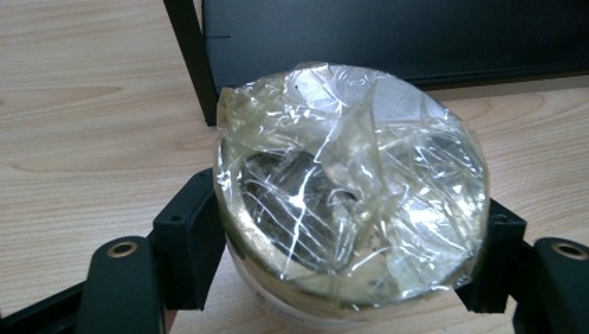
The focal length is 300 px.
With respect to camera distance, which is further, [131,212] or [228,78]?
[228,78]

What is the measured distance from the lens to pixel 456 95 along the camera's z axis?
0.700 feet

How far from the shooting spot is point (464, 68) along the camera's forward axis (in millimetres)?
210

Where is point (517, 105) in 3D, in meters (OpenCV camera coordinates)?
(0.158, -0.044, 0.212)

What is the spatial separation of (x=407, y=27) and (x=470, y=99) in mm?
72

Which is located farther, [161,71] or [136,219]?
[161,71]

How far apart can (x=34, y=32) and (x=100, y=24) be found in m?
0.046

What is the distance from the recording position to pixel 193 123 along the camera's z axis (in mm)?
191

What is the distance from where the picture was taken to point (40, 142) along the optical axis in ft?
0.588

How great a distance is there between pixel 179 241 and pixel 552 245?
83mm

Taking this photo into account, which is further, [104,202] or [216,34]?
[216,34]

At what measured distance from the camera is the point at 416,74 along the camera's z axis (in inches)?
8.10

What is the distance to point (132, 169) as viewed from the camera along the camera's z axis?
0.174 m

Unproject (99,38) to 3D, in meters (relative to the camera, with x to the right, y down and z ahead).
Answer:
(-0.146, -0.096, 0.223)

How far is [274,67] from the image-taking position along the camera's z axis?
0.200 meters

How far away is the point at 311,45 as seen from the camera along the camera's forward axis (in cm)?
21.3

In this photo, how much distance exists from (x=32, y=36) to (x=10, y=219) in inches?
5.73

